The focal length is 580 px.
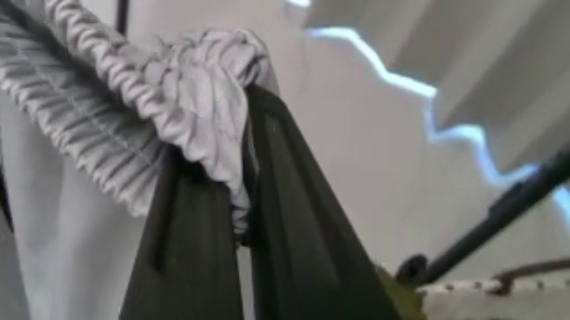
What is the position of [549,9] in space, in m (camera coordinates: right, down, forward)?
(0.496, -0.292, 1.198)

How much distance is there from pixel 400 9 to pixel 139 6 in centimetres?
64.9

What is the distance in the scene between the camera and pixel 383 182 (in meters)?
1.376

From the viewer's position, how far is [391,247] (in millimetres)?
1290

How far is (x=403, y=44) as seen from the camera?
1473 mm

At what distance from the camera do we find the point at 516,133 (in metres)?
1.400

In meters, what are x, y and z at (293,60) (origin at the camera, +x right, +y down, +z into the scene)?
(0.014, -0.259, 1.504)

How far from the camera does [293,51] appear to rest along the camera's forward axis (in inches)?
59.82

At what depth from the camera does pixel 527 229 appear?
55.82 inches

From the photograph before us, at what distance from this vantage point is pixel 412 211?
1356 mm

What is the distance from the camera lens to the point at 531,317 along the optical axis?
849 mm

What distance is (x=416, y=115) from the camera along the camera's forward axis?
4.966 ft

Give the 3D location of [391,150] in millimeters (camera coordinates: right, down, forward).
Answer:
(237, -28, 1434)

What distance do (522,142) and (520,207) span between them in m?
0.685

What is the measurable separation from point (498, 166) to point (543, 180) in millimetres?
766
